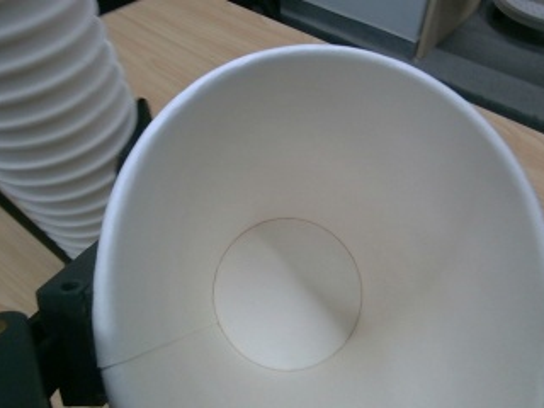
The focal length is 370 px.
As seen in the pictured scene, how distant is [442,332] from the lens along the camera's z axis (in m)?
0.081

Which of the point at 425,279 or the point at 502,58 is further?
the point at 502,58

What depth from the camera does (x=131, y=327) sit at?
66 millimetres

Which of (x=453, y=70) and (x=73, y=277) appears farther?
(x=453, y=70)

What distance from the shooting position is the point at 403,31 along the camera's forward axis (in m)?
1.471

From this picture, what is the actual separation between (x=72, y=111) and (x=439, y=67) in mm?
1572

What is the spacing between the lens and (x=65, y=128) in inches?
7.00

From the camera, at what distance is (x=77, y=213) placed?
0.214 metres

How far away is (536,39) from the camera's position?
60.60 inches

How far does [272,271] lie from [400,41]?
5.410 ft

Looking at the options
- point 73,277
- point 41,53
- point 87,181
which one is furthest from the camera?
point 87,181

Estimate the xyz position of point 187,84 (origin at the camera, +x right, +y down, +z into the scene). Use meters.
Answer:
(-0.101, -0.145, 0.452)

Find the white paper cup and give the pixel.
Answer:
(320, 255)

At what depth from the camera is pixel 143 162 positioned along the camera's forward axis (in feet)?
0.224

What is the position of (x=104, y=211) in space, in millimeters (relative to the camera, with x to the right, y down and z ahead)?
(-97, 4, 221)

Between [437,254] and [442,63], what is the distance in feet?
5.370

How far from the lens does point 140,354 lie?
0.066 meters

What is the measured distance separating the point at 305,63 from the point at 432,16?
161.8 cm
